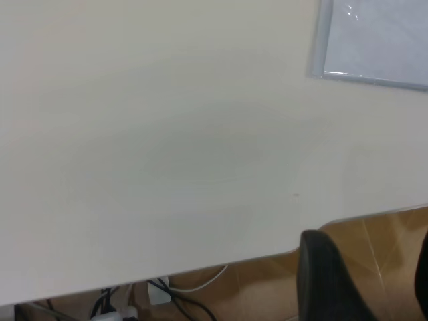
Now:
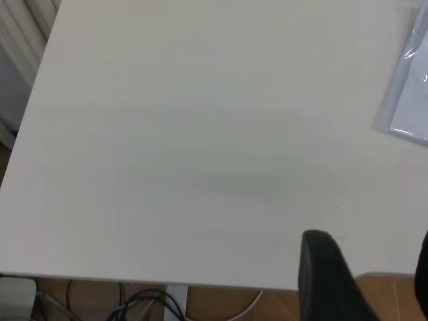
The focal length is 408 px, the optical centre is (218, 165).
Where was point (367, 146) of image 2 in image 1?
[305, 95]
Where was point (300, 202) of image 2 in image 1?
[251, 168]
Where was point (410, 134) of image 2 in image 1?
[345, 73]
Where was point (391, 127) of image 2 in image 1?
[325, 70]
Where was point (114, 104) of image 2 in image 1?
[33, 106]
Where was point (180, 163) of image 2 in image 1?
[120, 155]
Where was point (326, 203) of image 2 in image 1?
[276, 163]
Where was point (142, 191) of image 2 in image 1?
[87, 194]
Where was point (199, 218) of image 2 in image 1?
[153, 208]
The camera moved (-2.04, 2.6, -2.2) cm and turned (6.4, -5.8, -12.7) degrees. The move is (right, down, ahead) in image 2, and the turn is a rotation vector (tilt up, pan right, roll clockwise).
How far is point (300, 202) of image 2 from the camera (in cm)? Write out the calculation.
Same point in image 1: (251, 168)
Lens distortion: small
Without the rotation = (251, 168) rotated by (-6.4, 5.8, 12.7) degrees = (287, 226)
Shift in y = 226 − 202 = 24 px
Pixels from centre = 226 − 165 = 61 px
Depth = (focal length × move down − pixels from centre × move ahead) ÷ shift = (408 × 2.6 − 61 × (-2.2)) ÷ 24 = (1060.8 − (-134.2)) ÷ 24 = 1195 ÷ 24 = 49.8 cm
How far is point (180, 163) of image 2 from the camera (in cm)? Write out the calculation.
Same point in image 1: (120, 155)
Lens distortion: small
Without the rotation = (120, 155) rotated by (-6.4, 5.8, 12.7) degrees = (162, 184)
Shift in y = 184 − 163 = 21 px
Pixels from centre = 184 − 165 = 19 px
Depth = (focal length × move down − pixels from centre × move ahead) ÷ shift = (408 × 2.6 − 19 × (-2.2)) ÷ 21 = (1060.8 − (-41.8)) ÷ 21 = 1102.6 ÷ 21 = 52.5 cm
